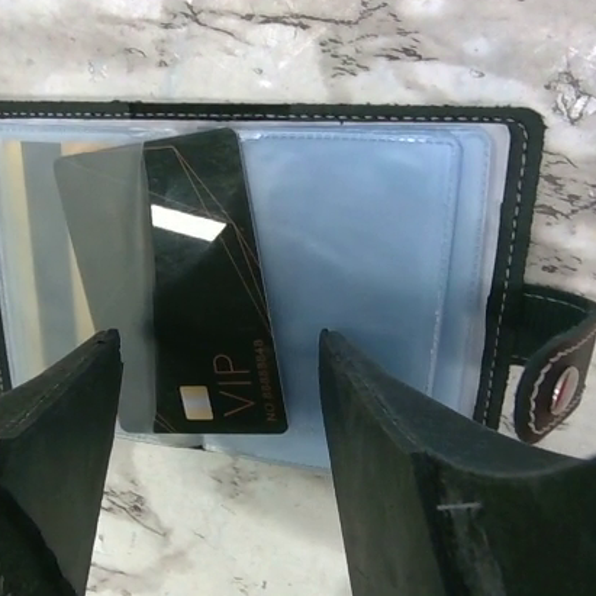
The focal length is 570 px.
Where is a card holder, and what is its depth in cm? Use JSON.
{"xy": [392, 210], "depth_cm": 14.0}
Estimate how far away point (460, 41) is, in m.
0.13
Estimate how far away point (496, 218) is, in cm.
13.5
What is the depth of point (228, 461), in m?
0.18
